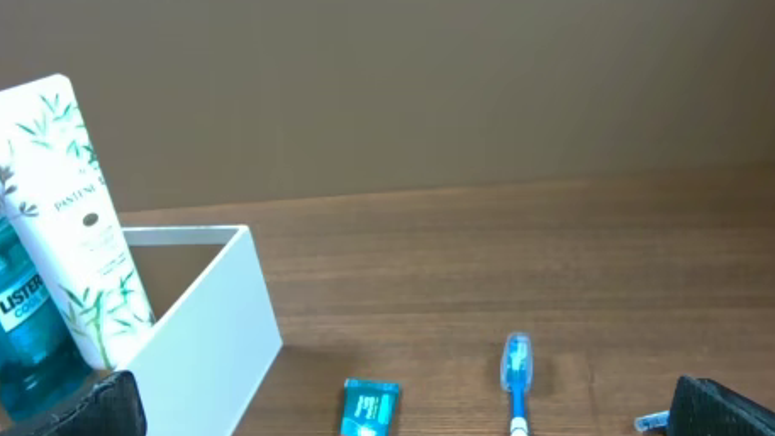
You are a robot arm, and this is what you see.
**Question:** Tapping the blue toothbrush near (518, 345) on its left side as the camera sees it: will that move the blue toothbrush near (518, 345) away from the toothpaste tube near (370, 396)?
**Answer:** Yes.

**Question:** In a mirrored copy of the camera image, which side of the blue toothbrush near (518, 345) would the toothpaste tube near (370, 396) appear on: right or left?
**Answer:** Right.

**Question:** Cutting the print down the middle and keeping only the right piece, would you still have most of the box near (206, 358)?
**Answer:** No.

